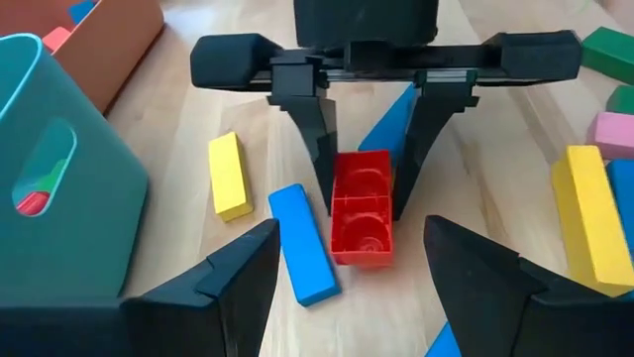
**Question:** To grasp the red block seen at (362, 244), what opening width is needed? Measure in centimeters. Number only.
**Answer:** 3.1

**Question:** Which object has the greater depth, the teal bin seen at (60, 120) or the yellow bar block seen at (599, 262)?
**Answer:** teal bin

**Question:** How far away does the blue block seen at (313, 281) sit from the point where this was shot? Measure in centimeters. Number only.
**Answer:** 17.9

**Question:** So how long's the red block seen at (362, 244)? Measure in centimeters. Number only.
**Answer:** 6.3

